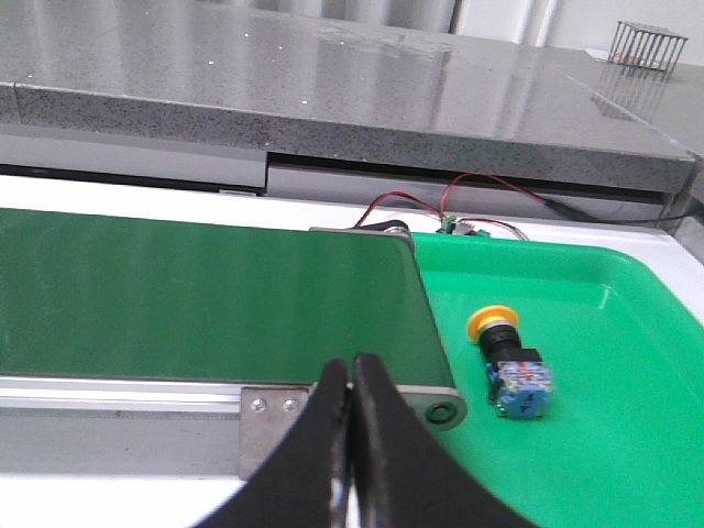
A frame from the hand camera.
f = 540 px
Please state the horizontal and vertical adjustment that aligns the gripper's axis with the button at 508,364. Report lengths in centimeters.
right 9.9 cm, then down 12.2 cm
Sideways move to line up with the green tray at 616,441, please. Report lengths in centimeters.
right 16.5 cm
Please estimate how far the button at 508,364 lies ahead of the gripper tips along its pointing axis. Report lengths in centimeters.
approximately 20.8 cm
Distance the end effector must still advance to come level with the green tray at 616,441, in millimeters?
approximately 184 mm
